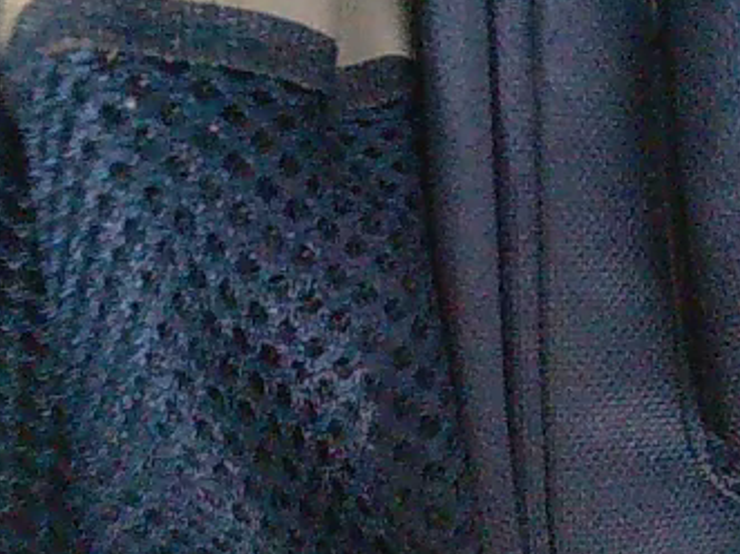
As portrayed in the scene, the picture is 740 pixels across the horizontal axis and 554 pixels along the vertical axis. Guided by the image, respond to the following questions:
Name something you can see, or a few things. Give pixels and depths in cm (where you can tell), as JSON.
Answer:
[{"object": "mesh pocket", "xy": [215, 383]}, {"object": "bag", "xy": [526, 338], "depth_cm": 9.5}]

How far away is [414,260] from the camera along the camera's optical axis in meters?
0.09

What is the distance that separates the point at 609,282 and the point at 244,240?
0.04 meters

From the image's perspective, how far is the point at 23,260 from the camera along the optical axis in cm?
9.7

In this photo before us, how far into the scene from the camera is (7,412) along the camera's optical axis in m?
0.10

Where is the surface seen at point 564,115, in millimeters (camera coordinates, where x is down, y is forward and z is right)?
(-18, 99, 22)

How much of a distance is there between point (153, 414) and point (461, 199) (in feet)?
0.12

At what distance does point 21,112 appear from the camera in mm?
89

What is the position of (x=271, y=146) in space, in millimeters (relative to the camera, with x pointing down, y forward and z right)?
(-13, 88, -9)

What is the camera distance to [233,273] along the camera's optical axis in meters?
0.09

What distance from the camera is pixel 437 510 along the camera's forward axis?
0.09 metres

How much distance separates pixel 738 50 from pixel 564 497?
56 mm

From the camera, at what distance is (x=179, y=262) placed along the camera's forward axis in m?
0.09

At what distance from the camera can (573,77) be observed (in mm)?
100

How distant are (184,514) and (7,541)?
0.065ft
